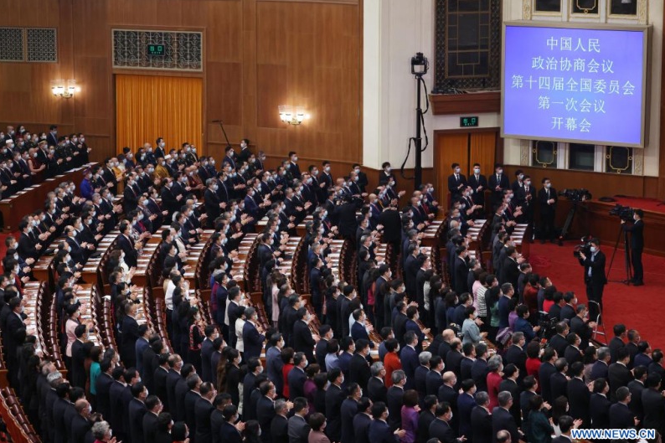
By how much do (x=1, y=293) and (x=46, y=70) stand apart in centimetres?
1508

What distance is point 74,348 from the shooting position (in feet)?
43.8

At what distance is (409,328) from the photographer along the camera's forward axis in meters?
14.2

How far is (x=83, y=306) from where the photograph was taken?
1584 cm

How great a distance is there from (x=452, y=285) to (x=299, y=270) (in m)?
2.52

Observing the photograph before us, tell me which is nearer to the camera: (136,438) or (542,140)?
(136,438)

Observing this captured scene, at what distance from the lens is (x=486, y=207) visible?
80.8 feet

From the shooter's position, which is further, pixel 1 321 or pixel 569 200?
pixel 569 200

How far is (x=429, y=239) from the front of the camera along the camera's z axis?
822 inches

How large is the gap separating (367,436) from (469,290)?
6094mm

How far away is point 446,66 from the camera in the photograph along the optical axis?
966 inches

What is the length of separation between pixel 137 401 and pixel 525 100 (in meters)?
14.6

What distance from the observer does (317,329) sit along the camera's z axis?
51.6ft

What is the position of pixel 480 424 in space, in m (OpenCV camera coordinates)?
(1.45, 2.00, 11.27)

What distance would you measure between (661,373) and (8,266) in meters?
8.75

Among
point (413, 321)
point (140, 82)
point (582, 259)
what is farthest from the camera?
point (140, 82)

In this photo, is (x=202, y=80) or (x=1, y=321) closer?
(x=1, y=321)

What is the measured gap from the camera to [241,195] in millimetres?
22969

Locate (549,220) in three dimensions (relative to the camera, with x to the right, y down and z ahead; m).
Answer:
(4.39, -0.02, 23.27)

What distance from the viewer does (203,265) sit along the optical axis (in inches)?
703

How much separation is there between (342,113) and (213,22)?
4.20 m

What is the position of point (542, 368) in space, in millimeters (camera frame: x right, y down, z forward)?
(2302, 1608, 12602)

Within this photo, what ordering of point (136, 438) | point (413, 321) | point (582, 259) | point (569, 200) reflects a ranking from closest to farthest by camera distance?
1. point (136, 438)
2. point (413, 321)
3. point (582, 259)
4. point (569, 200)
